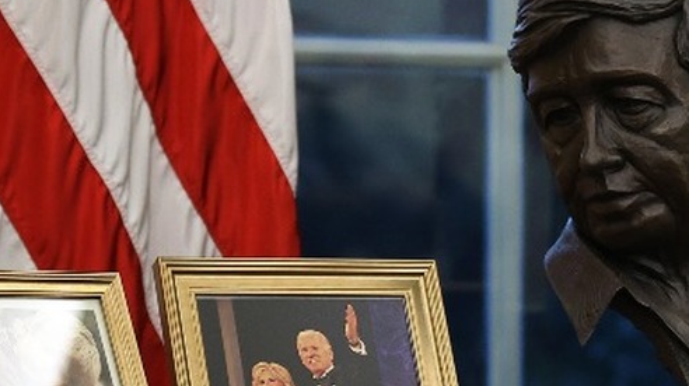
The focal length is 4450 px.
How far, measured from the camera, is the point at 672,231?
14.3ft

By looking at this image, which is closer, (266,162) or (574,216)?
(574,216)

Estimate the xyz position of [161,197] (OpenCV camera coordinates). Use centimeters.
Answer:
(-23, 1, 556)

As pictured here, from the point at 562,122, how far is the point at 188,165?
1.18 meters

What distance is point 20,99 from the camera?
5.42 meters

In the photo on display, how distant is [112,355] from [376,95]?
2324 mm

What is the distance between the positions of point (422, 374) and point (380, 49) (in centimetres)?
197

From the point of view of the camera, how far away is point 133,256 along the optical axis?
5481 mm

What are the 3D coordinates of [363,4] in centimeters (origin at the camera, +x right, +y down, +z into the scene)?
(3, -26, 625)

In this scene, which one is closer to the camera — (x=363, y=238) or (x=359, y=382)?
(x=359, y=382)

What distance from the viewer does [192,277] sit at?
421cm

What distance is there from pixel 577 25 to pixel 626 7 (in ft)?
0.20

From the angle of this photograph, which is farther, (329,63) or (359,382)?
(329,63)

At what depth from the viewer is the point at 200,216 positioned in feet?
18.3

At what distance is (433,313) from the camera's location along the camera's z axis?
4350mm

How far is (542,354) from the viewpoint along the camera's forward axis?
6.30m

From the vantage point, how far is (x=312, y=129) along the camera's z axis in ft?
20.4

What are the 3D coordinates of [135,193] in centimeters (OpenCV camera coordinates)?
(-26, 0, 551)

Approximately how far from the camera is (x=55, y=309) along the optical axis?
155 inches

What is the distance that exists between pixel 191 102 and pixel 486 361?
86 centimetres

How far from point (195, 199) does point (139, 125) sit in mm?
118
